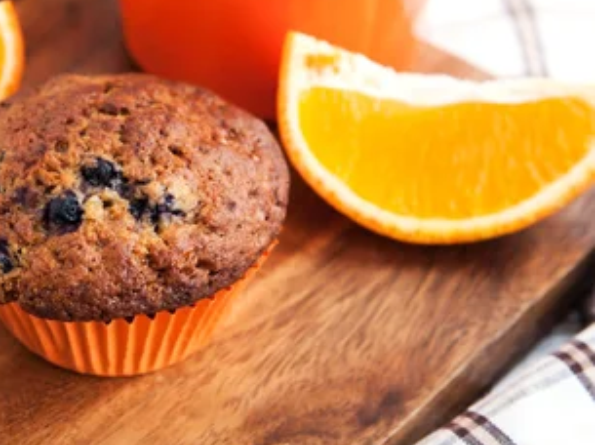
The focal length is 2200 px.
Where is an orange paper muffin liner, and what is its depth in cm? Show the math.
Location: (123, 334)
Edge pixels: (18, 340), (225, 317)
Span in the image = sqrt((225 - 18)**2 + (340 - 317)**2) = 208 px
Real span ~ 4.3 cm
Depth = focal length * real span / span in the image = 2200 * 4.3 / 208 = 45.5 cm
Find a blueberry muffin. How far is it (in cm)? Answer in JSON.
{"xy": [112, 200], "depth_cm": 44.5}
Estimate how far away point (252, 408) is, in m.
0.46
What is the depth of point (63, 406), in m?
0.46
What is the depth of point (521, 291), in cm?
48.8
